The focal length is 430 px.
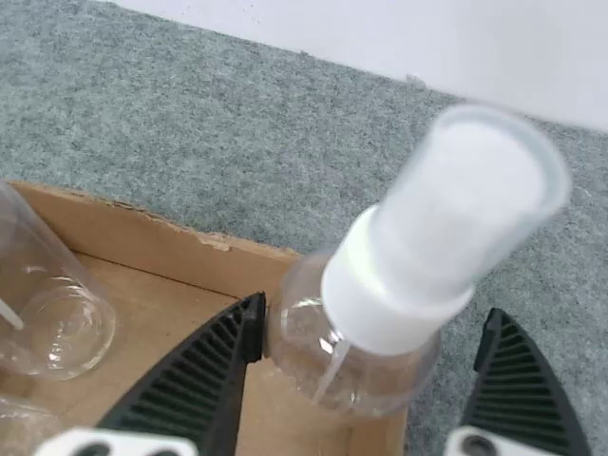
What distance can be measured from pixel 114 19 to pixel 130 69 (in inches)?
2.42

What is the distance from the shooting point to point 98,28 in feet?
1.149

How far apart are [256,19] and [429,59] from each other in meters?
0.147

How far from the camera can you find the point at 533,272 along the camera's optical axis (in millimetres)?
293

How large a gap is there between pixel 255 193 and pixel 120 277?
0.329 ft

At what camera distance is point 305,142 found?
0.321 m

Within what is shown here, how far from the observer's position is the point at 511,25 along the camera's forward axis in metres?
0.314

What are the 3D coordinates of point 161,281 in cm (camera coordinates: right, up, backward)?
(-9.0, -3.1, -25.6)

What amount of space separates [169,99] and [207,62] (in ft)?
0.161

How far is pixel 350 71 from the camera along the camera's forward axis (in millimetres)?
361

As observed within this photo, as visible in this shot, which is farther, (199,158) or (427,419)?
(199,158)

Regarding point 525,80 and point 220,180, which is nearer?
point 220,180

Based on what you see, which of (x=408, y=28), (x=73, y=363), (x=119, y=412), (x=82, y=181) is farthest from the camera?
(x=408, y=28)

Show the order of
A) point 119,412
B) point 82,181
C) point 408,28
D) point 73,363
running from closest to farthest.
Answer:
point 119,412 → point 73,363 → point 82,181 → point 408,28

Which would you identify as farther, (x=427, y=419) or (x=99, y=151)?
(x=99, y=151)

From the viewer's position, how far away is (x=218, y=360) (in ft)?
0.324

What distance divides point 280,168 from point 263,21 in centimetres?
13.9

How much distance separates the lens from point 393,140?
0.334m

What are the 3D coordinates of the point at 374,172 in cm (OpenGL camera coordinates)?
(4.6, 4.2, -31.9)

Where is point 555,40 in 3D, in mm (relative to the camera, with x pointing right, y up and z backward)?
(179, 139, -317)

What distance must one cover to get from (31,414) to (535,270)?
31.1 centimetres

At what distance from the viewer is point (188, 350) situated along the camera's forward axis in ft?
0.324

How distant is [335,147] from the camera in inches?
12.72
